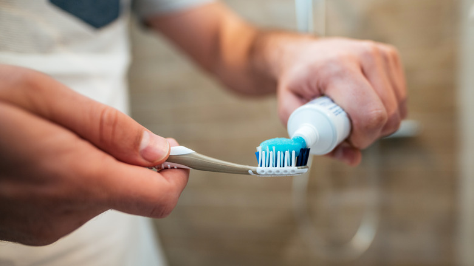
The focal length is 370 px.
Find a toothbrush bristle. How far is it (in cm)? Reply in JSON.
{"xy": [281, 158], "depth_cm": 21.2}
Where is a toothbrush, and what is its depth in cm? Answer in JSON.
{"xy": [223, 166], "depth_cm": 19.3}
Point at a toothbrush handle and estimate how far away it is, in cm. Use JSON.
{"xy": [206, 163], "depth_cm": 19.2}
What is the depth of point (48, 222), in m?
0.15
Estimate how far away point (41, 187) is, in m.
0.14
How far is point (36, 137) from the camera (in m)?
0.14
